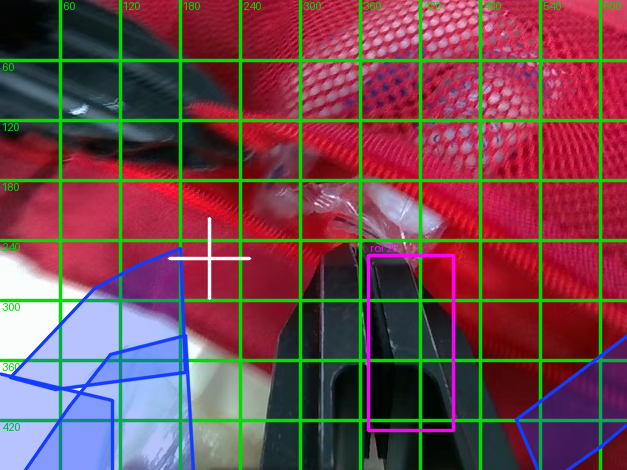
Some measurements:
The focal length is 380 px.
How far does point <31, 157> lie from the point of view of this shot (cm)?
13.9
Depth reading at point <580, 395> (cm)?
8.6
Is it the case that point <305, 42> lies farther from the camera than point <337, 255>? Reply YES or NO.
YES
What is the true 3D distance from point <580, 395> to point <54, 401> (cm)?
14.2
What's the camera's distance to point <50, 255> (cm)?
12.2
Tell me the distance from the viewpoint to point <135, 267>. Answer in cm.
11.4
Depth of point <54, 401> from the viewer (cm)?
11.3
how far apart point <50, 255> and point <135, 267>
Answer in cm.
3.3
